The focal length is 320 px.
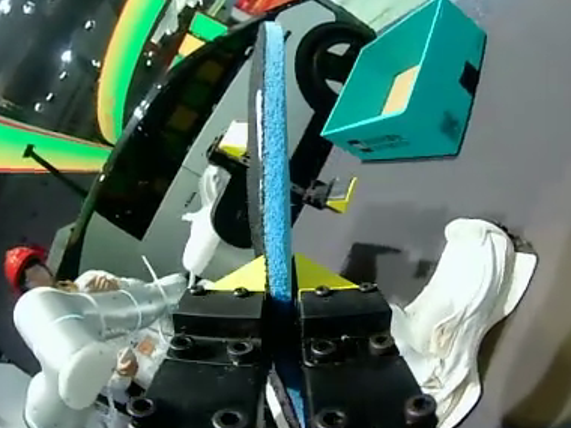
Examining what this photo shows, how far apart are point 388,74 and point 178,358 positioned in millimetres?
934

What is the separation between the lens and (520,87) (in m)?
0.384

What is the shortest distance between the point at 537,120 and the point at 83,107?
7184mm

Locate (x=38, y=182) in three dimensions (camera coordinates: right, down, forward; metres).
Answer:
(-5.142, -0.333, 5.201)

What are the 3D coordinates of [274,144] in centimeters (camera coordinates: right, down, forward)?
(-0.3, -2.1, 9.6)

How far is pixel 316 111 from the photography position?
2802 mm

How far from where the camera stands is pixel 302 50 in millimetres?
2650

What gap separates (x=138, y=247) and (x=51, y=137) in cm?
508.8

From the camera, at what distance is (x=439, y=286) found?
0.306m

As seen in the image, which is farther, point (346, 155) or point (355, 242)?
point (346, 155)

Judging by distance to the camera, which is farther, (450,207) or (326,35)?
(326,35)

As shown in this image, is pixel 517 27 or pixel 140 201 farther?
pixel 140 201

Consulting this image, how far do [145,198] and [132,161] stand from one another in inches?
13.60

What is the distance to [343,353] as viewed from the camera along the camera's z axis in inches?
3.04

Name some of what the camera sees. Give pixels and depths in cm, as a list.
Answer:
- shoe [463,307]: 26.6 cm
- insole [272,141]: 9.5 cm

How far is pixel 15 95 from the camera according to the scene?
417.1cm

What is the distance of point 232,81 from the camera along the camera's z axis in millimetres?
2551

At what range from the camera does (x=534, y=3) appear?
36.6cm
